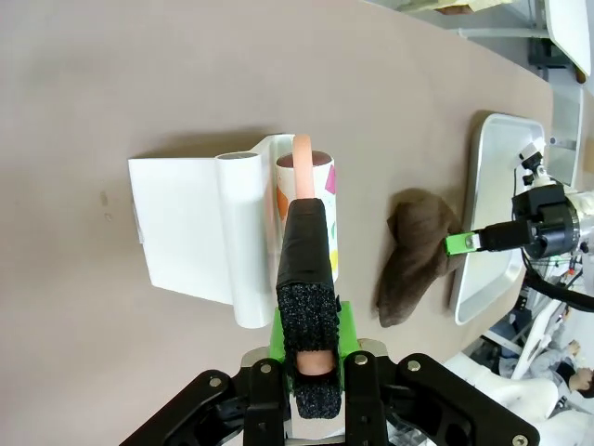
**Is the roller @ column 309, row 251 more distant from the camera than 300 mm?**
No.

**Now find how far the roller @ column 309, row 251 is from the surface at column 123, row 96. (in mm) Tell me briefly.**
About 181 mm, straight-line.

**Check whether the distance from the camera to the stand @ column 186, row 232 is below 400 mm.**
Yes.

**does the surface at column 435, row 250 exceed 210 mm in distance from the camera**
Yes.

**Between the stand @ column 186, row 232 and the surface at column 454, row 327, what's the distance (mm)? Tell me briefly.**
Somewhere around 570 mm.

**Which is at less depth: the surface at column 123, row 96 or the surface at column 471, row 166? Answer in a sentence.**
It looks like the surface at column 123, row 96 is nearer.

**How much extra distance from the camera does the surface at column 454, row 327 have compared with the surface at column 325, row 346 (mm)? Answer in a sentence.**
My estimate is 489 mm.

